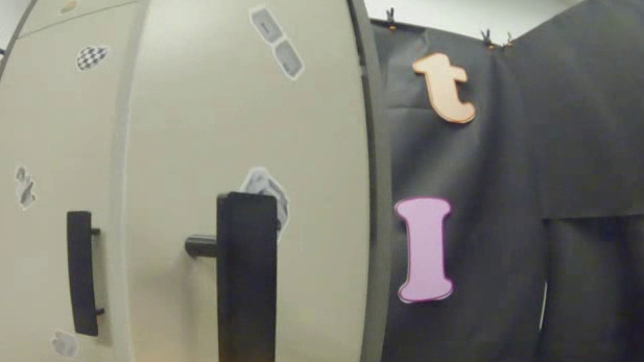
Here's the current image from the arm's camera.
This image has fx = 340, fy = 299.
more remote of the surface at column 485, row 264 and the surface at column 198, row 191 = the surface at column 485, row 264
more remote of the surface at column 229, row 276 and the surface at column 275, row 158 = the surface at column 275, row 158
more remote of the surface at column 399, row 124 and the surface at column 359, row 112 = the surface at column 399, row 124
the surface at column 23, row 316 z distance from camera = 15.1 cm
